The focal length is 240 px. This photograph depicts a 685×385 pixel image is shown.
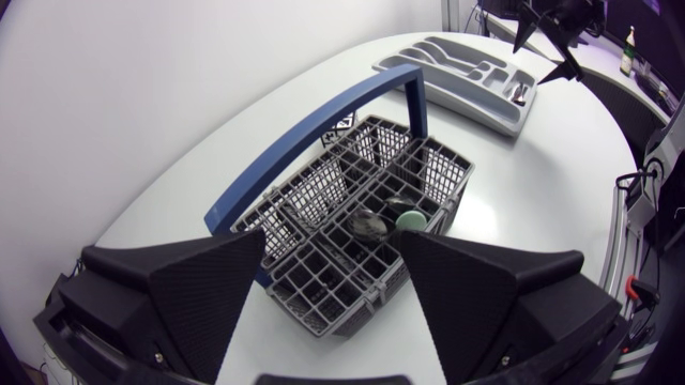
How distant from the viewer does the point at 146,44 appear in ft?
1.25

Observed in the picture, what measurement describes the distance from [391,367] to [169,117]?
691 mm

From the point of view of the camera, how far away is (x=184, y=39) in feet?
1.46

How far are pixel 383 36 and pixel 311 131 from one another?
947mm

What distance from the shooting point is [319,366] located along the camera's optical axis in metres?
0.22

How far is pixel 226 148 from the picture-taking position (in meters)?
0.54

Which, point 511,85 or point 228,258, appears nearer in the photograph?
point 228,258

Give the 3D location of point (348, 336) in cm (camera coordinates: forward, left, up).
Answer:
(22.3, -1.8, -17.7)

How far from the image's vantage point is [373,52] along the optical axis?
71.1 cm

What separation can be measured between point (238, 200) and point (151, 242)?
0.46m

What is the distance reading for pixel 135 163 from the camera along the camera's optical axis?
0.50 metres

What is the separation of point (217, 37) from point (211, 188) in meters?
0.39

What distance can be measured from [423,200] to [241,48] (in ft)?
1.99

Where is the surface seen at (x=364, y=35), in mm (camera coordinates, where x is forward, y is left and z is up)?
(814, -123, 530)

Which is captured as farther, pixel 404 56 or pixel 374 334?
pixel 404 56

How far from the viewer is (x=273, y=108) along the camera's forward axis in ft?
2.00

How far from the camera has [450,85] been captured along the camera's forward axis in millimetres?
475

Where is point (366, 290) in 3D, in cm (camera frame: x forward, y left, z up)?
(16.6, -2.6, -8.7)

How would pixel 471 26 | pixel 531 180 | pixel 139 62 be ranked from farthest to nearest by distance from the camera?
pixel 471 26, pixel 139 62, pixel 531 180

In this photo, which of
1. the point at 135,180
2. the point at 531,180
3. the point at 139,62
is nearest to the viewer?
the point at 531,180

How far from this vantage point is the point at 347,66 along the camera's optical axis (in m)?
0.68

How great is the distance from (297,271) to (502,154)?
1.254ft

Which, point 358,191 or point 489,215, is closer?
point 358,191
